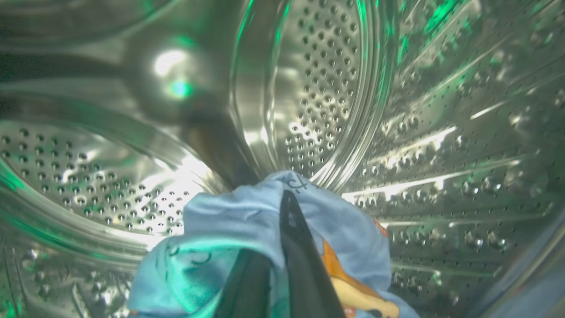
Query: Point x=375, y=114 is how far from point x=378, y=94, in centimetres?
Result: Best guess: 2.5 cm.
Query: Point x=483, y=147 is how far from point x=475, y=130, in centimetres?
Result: Best guess: 1.6 cm.
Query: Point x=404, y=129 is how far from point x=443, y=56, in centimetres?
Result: Best guess: 7.9 cm.
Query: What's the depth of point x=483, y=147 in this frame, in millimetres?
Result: It's roughly 182 mm from the lens.
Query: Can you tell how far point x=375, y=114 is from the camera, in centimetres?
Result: Around 27.8 cm.
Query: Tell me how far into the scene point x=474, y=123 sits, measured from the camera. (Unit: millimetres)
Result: 189 mm.
